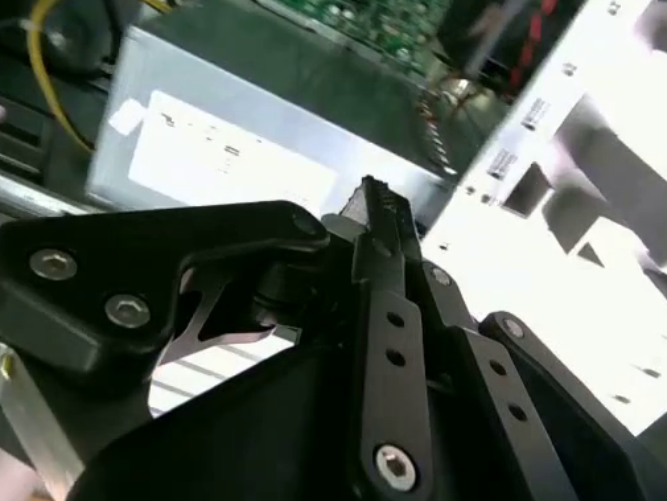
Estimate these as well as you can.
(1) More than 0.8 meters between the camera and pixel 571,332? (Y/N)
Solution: N
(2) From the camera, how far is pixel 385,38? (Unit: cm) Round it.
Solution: ~32 centimeters
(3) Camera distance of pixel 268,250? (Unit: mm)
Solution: ~107 millimeters
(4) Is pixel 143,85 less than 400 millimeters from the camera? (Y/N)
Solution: Y
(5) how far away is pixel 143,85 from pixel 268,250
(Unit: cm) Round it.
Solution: ~13 centimeters
